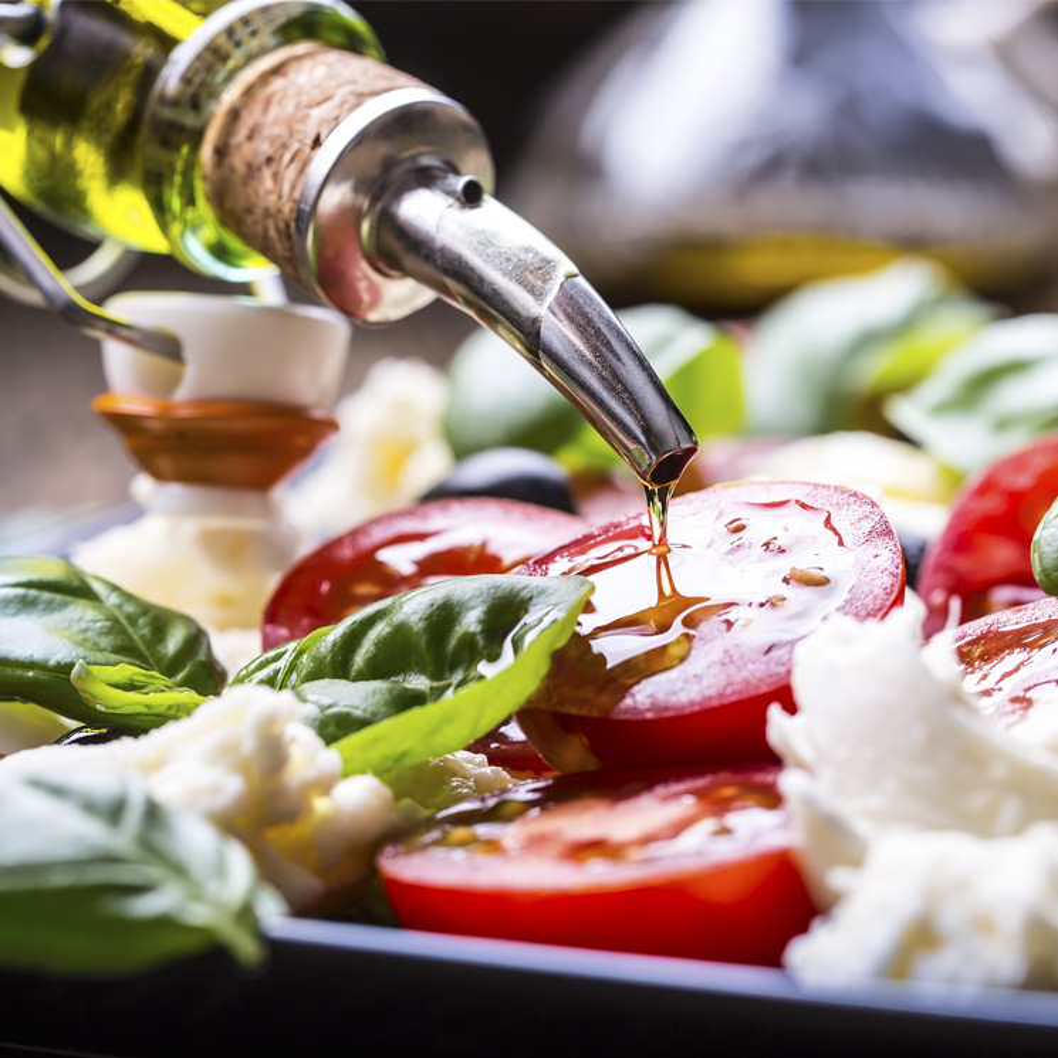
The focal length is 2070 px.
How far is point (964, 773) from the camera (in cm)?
21.8
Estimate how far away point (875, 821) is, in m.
0.216
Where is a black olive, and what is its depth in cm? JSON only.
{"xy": [509, 479], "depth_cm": 35.7}
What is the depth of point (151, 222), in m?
0.319
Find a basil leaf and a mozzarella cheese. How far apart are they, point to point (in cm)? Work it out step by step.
Basil leaf: at (426, 666), depth: about 24.2 cm
Mozzarella cheese: at (196, 564), depth: about 33.9 cm
Difference across the image: about 4.4 cm
Depth difference = 33.9 - 24.2 = 9.7 cm
Straight-line distance = sqrt(difference across the image^2 + depth difference^2) = sqrt(4.4^2 + 9.7^2) = 10.7 cm
